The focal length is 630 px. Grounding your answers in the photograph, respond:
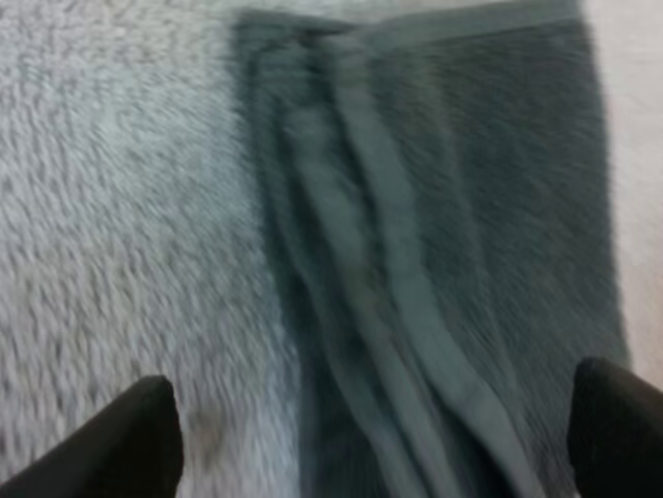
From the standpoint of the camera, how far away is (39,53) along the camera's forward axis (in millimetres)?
141

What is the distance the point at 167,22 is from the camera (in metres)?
0.159

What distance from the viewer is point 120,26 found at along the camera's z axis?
0.498 feet

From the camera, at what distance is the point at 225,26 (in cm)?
16.7

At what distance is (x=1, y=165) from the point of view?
136 millimetres

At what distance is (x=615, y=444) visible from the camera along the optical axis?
0.085 metres

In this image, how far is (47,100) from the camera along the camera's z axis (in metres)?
0.142

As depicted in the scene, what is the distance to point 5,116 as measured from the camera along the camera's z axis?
0.136m
